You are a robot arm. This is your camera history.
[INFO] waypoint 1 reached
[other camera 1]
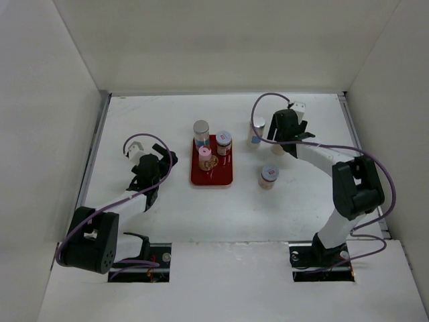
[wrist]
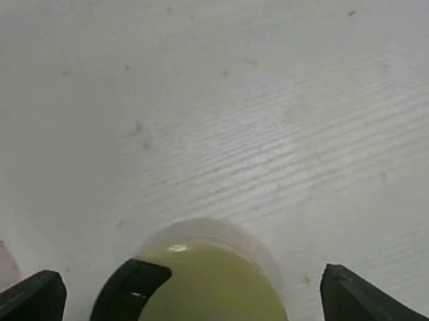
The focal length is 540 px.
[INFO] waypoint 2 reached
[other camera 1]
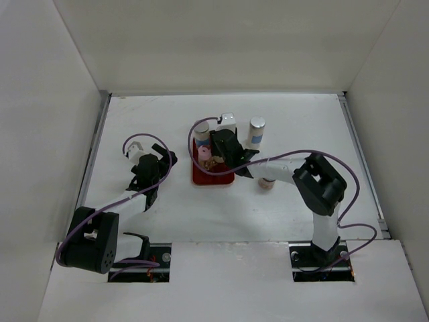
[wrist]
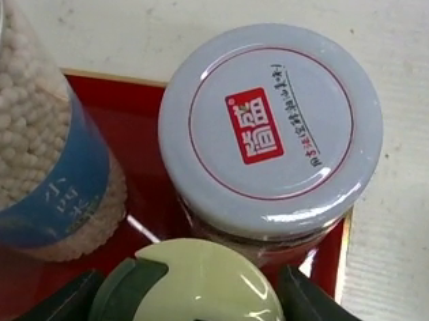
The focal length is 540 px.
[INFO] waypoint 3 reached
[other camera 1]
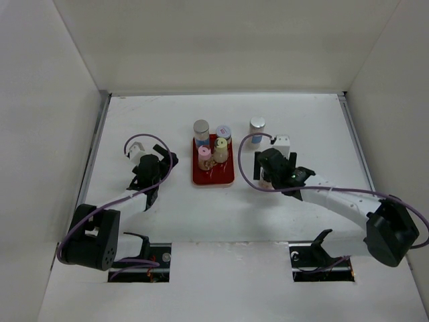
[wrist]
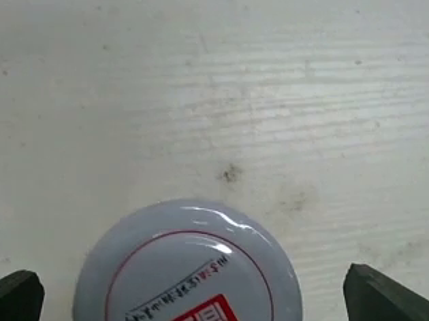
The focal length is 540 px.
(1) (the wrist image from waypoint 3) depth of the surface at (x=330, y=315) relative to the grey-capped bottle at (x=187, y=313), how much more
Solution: 93 mm
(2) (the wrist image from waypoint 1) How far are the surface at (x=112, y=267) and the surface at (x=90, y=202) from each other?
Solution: 29 mm
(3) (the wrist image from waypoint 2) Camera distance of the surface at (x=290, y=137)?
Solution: 145 mm
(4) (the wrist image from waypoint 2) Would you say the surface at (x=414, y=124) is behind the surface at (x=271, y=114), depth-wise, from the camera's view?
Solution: yes
